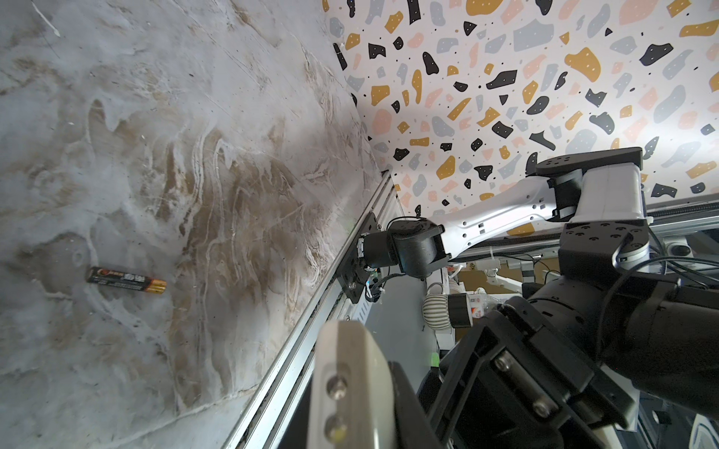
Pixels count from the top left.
Query: Depth estimate for the surface at (252, 28), please.
a) 46.7 in b) 87.4 in c) 25.0 in d) 13.3 in
Result: d
Query: which one closer to camera, the surface at (532, 155) or the surface at (177, 345)?
a) the surface at (532, 155) b) the surface at (177, 345)
Result: b
Query: How long would a straight line from the surface at (252, 28) to the surface at (532, 155) be?
a) 49.3 in b) 189.7 in c) 25.1 in d) 96.7 in
Result: c
